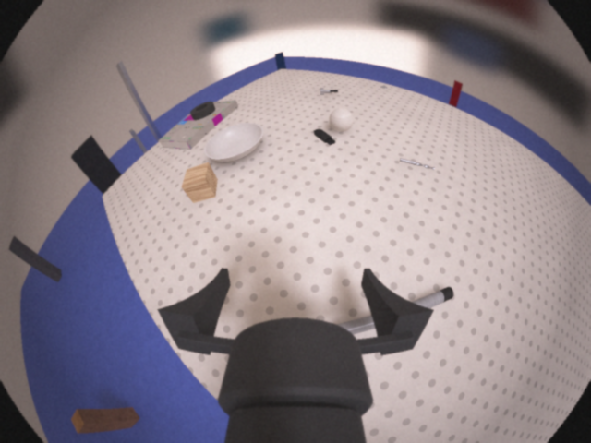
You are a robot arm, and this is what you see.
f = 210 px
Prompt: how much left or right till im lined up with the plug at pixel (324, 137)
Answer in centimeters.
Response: Right by 4.7cm.

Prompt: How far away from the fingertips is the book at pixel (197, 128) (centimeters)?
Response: 40.8cm.

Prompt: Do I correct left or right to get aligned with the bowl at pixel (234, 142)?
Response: Left.

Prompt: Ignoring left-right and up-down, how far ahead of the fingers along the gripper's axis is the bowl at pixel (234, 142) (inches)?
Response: 10.2in.

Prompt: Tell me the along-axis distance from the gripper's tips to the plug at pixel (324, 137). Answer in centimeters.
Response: 22.2cm.

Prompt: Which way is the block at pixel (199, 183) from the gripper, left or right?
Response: Left.

